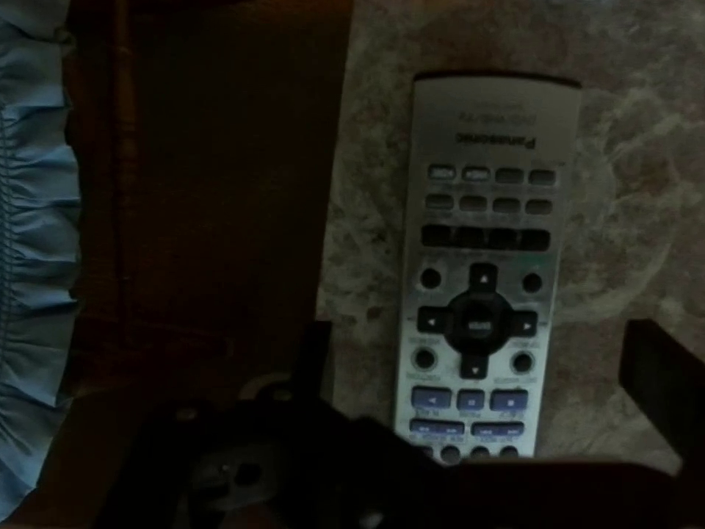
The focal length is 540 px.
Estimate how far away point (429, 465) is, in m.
0.09
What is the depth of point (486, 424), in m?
0.18
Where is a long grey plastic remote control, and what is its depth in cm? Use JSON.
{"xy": [492, 140], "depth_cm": 15.0}
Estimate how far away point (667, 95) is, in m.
0.18
